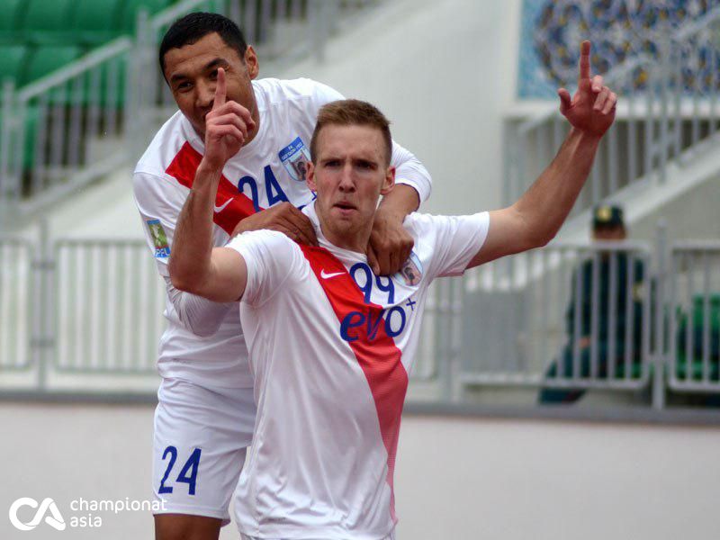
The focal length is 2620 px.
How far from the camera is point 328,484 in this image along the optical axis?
685 cm

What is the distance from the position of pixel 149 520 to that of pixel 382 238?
792cm

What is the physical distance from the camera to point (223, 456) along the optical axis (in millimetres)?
8531

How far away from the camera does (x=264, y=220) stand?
705 cm

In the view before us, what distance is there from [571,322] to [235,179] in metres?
7.80

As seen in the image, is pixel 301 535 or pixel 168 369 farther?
pixel 168 369

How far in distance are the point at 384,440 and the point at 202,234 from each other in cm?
116

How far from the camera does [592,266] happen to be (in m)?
15.5

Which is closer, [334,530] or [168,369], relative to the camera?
[334,530]

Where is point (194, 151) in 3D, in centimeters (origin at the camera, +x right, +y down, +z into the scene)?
(-50, -36, 793)

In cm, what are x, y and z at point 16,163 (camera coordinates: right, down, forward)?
(-273, -85, 2081)

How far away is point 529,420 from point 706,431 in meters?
1.03

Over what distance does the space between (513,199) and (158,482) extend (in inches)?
426

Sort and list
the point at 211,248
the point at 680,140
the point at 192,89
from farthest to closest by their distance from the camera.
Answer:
1. the point at 680,140
2. the point at 192,89
3. the point at 211,248

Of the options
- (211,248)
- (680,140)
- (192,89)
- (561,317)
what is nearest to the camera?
(211,248)

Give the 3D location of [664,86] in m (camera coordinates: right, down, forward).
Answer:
(2.22, -1.33, 19.08)

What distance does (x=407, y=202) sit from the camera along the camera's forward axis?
25.6 ft

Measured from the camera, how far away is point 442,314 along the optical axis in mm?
16000

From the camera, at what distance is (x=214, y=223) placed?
787 cm

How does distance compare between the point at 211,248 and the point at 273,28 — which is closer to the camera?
the point at 211,248

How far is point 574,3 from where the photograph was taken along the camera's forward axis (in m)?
21.1

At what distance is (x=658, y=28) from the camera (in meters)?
20.6

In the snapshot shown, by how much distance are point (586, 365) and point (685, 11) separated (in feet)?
19.2
